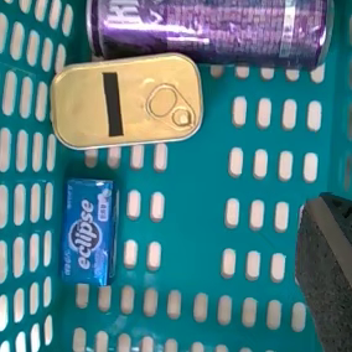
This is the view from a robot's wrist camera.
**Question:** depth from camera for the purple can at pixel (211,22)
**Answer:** Roughly 30.3 centimetres

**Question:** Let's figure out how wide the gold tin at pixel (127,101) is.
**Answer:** Roughly 5.6 centimetres

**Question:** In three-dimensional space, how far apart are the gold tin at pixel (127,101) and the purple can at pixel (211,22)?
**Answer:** Roughly 7.3 centimetres

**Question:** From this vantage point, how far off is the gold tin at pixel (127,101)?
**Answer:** Roughly 31.8 centimetres

